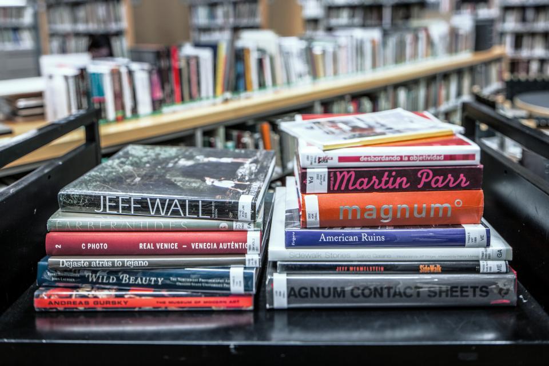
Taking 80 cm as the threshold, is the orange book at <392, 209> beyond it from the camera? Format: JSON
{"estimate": true}
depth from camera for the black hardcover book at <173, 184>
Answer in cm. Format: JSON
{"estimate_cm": 115.2}
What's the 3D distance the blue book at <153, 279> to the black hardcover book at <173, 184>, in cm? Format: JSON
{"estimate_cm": 13.9}
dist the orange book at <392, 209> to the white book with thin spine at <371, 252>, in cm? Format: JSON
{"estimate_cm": 6.6}
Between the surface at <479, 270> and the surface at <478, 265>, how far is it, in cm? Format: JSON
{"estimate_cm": 0.8}
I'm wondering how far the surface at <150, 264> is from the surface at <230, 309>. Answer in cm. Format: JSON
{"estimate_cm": 12.2}
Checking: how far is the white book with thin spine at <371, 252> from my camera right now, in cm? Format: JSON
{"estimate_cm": 109.2}
